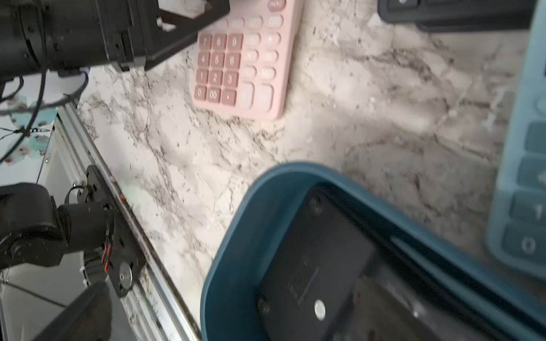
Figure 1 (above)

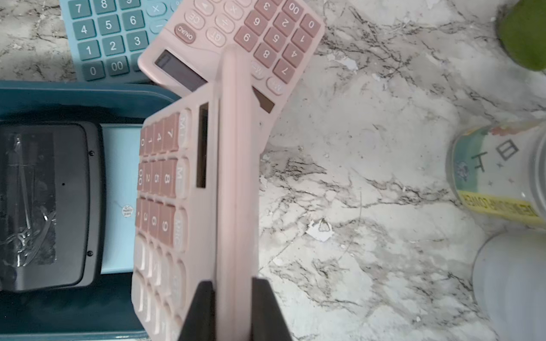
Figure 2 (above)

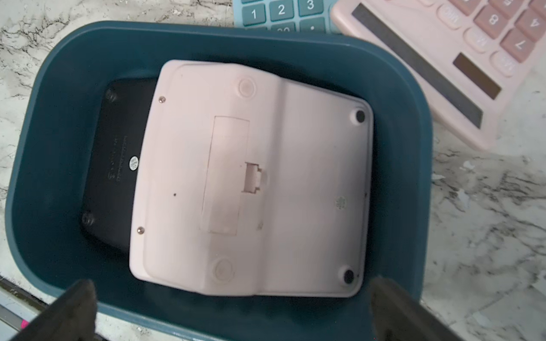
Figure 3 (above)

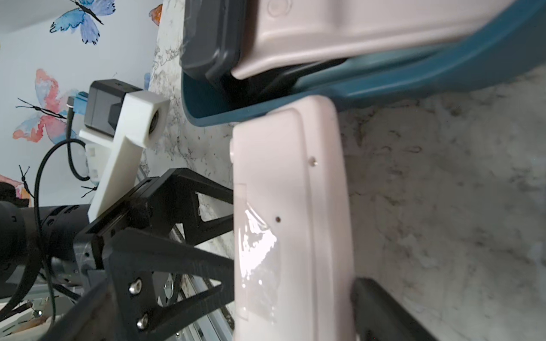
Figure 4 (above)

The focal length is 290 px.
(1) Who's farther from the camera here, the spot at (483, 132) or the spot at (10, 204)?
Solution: The spot at (10, 204).
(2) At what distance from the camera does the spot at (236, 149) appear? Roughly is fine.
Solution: Roughly 13 centimetres.
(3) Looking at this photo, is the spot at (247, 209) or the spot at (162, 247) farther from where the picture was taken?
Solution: The spot at (162, 247).
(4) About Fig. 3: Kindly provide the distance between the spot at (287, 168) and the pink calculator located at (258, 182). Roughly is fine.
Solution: Roughly 2 centimetres.
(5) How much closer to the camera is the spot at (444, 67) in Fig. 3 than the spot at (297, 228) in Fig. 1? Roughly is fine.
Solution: 5 centimetres.
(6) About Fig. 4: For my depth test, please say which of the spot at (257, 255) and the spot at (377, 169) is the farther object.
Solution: The spot at (377, 169).
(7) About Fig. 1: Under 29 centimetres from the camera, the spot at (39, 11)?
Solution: Yes.
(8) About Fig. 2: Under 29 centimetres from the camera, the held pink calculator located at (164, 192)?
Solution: Yes.
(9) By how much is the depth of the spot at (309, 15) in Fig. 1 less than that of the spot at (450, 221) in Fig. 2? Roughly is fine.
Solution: 7 centimetres.
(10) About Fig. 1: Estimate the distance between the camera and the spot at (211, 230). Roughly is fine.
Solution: Roughly 31 centimetres.
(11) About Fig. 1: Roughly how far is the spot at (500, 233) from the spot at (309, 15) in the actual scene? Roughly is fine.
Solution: Roughly 20 centimetres.
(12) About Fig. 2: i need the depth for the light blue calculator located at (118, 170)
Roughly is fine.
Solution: Roughly 22 centimetres.
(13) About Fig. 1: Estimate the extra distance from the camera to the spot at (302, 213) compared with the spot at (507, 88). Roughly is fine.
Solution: Roughly 5 centimetres.
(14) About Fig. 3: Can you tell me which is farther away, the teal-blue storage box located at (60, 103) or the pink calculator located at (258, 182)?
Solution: The teal-blue storage box.
